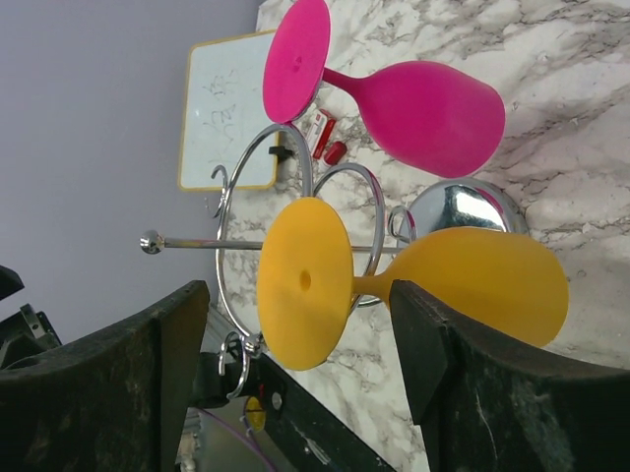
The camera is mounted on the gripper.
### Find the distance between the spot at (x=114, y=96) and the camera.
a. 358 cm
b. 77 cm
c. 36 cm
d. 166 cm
b.

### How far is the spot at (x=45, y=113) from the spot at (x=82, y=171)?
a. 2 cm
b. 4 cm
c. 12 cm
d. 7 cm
c.

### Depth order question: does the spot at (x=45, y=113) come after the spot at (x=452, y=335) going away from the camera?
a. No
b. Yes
b.

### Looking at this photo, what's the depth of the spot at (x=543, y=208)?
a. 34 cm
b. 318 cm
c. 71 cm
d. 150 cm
a.

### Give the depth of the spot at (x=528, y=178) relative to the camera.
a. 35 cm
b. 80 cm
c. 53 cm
a.

